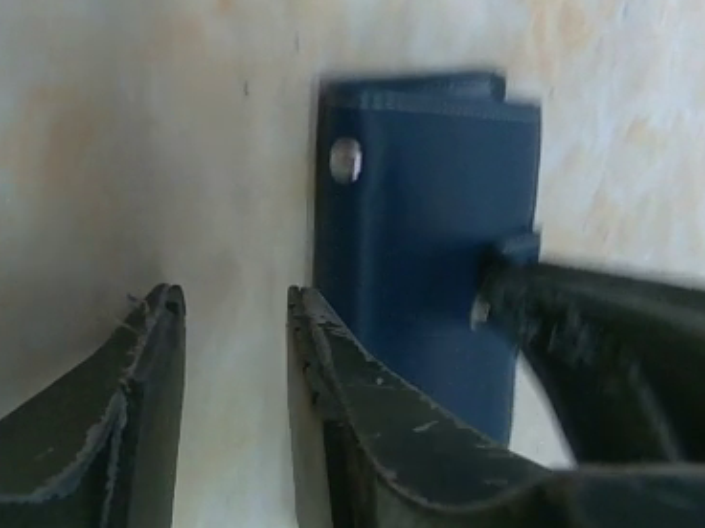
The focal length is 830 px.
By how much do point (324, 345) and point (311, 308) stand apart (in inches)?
1.01

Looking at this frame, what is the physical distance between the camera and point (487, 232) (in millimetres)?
211

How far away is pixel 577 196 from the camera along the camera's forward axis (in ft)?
0.918

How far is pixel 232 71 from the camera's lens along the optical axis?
0.152m

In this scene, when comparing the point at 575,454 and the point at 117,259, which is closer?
the point at 117,259

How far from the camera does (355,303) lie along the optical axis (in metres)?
0.181

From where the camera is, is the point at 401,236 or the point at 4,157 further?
the point at 401,236

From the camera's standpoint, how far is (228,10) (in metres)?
0.149

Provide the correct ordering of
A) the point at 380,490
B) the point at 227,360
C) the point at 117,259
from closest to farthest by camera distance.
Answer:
the point at 380,490
the point at 117,259
the point at 227,360

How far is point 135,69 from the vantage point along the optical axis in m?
0.135

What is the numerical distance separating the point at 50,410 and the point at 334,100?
0.331 feet

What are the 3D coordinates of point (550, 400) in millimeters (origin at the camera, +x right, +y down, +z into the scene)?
(43, 30, 194)

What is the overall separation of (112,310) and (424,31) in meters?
0.103

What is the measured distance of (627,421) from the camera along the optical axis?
176mm

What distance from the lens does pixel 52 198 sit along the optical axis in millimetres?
127

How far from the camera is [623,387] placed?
6.94 inches

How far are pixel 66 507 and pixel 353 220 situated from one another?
0.119 metres

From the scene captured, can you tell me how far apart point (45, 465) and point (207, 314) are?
85mm

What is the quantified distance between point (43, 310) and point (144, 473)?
0.107 feet

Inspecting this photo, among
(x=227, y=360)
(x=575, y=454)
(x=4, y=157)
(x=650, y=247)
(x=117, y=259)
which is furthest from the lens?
(x=650, y=247)

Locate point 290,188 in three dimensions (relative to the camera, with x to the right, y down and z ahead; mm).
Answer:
(-13, -16, 172)

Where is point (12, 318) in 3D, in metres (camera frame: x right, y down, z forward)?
(-0.054, 0.009, 0.126)

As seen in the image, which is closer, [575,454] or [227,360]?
[227,360]
